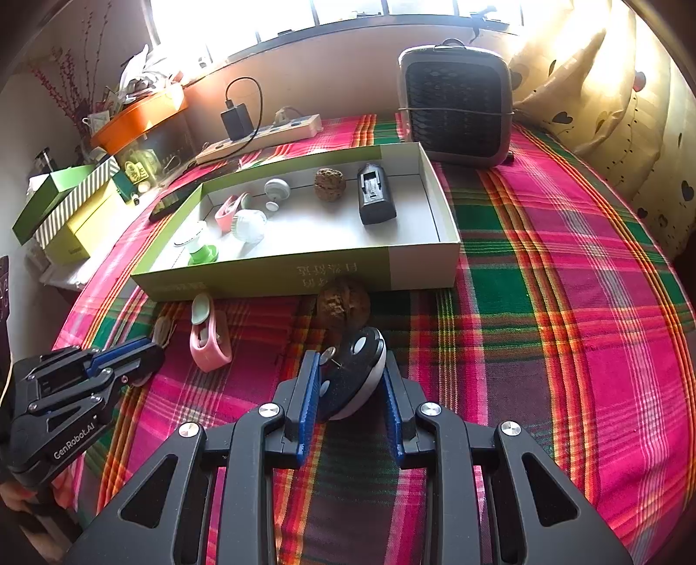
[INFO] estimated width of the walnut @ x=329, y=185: 3 cm
